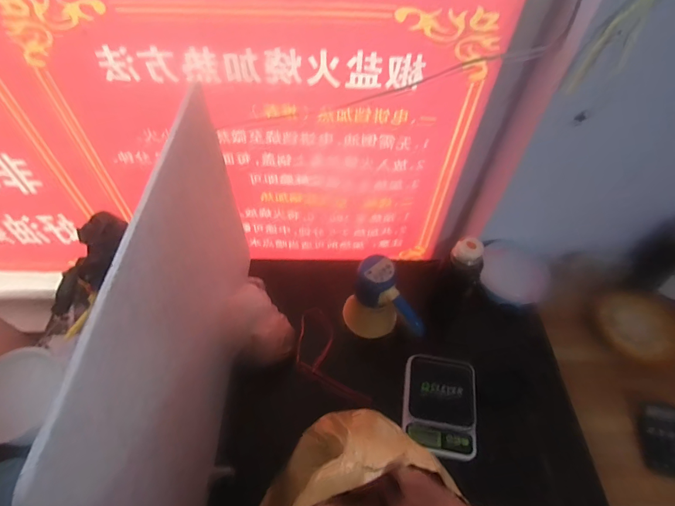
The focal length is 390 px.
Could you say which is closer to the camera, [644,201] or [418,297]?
[418,297]

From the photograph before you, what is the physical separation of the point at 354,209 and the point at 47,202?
0.878 meters

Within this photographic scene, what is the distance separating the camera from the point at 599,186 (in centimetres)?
146.0

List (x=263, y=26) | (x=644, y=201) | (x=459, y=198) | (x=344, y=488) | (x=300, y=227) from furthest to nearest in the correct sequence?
(x=644, y=201), (x=300, y=227), (x=459, y=198), (x=263, y=26), (x=344, y=488)

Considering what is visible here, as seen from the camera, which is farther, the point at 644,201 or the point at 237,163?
the point at 644,201

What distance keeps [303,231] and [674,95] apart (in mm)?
1207

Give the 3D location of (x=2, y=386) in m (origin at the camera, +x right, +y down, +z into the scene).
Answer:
(-0.649, 0.258, 0.751)

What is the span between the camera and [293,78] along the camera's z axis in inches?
31.93

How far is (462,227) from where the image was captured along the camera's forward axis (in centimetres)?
115.6

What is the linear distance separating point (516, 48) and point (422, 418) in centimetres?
76.3

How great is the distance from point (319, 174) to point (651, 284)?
0.948 metres

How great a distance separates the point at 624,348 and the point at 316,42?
1.124 metres

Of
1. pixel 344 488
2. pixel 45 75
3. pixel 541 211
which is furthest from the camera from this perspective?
pixel 541 211

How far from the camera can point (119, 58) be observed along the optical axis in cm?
77.8

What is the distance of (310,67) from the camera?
0.791 metres

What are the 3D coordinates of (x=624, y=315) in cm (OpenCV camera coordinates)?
(80.4, 17.5, 108.3)

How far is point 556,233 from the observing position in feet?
5.386

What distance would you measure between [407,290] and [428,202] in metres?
0.288

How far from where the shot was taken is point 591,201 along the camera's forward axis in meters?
1.503

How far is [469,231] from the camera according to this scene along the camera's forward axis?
1.124 meters

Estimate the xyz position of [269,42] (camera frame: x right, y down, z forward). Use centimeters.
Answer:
(-13.3, -41.3, 76.0)

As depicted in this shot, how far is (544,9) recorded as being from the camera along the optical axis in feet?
2.218

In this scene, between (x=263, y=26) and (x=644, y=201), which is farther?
(x=644, y=201)
